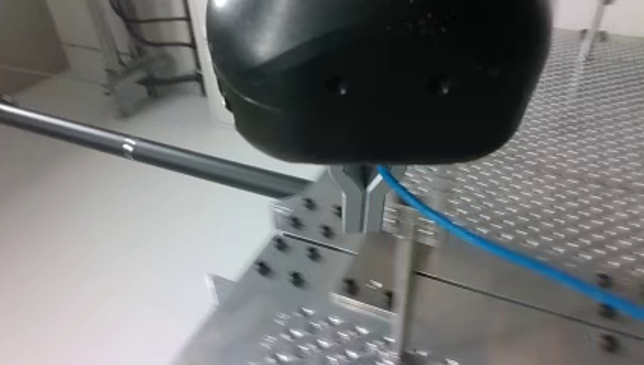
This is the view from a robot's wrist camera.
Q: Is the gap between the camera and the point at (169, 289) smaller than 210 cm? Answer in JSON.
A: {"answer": true}
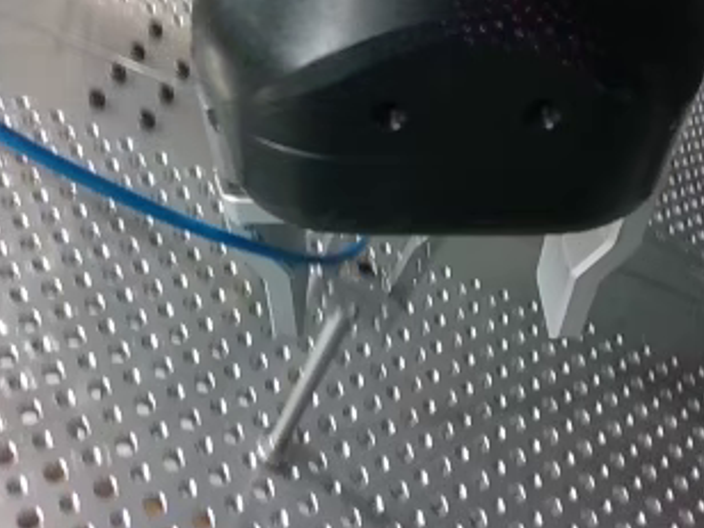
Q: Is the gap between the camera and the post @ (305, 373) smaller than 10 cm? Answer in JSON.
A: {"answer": false}
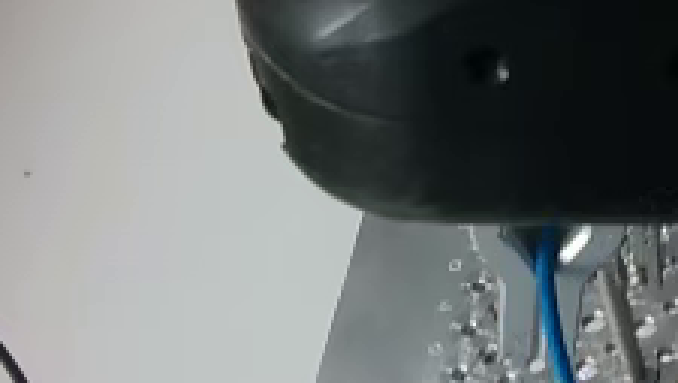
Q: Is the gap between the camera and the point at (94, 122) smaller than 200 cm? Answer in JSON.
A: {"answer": true}
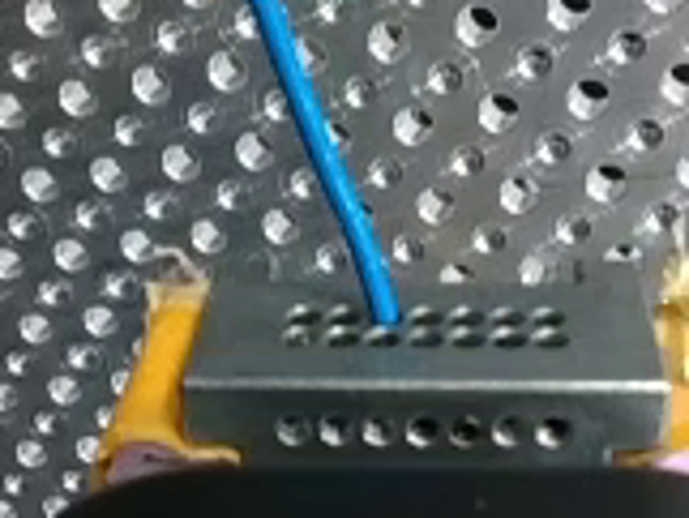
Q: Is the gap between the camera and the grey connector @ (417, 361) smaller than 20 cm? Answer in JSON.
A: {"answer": true}
